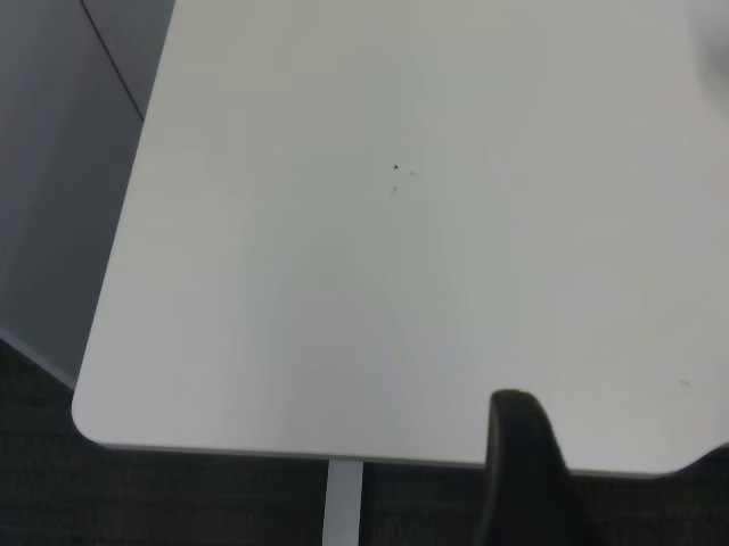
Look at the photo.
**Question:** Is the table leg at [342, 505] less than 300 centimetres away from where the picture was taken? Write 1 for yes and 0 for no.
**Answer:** 1

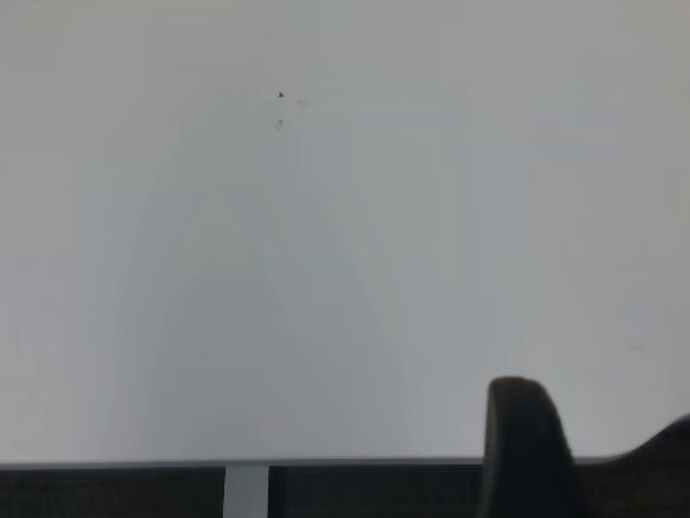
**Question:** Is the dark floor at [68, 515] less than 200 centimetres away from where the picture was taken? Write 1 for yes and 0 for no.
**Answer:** 1

